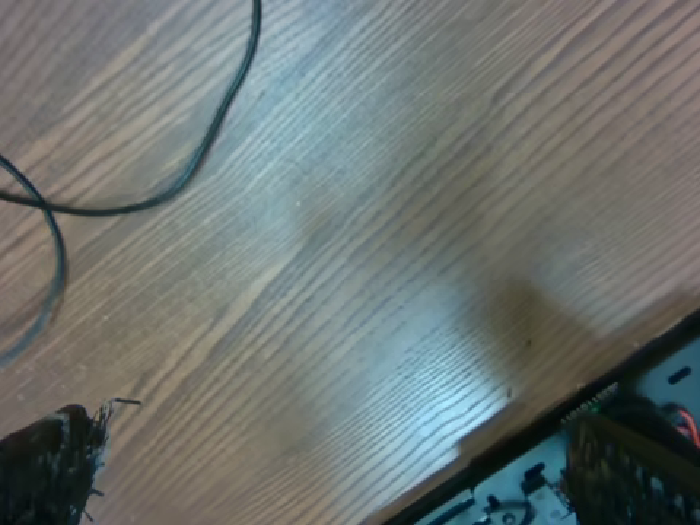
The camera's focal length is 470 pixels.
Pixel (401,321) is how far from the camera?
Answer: Estimated at 32.9 centimetres.
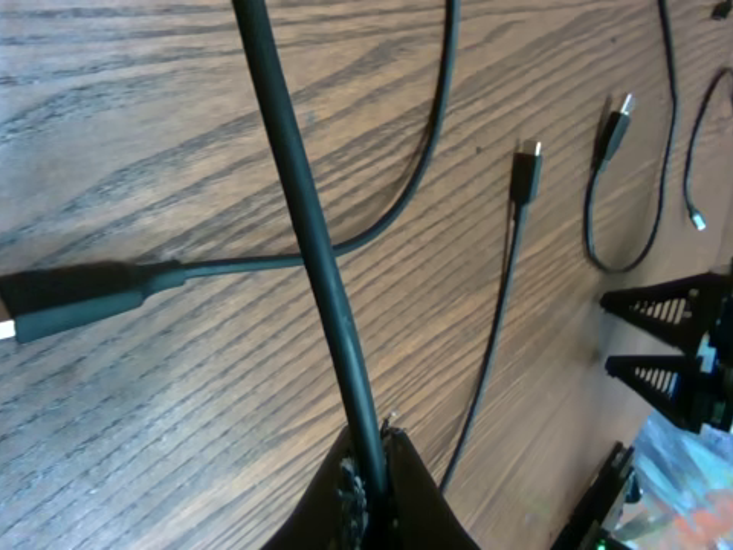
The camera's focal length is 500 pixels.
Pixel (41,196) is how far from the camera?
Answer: Estimated at 10.8 centimetres.
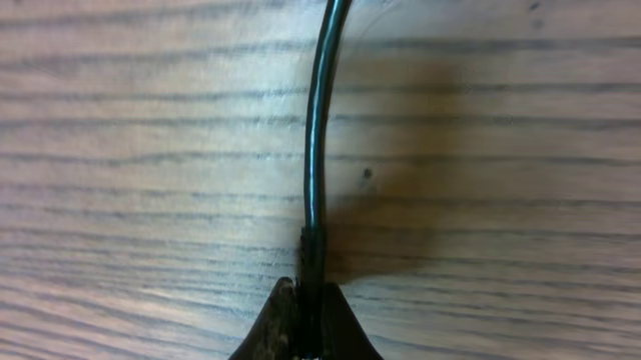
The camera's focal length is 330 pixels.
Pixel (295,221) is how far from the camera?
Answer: Estimated at 10.0 centimetres.
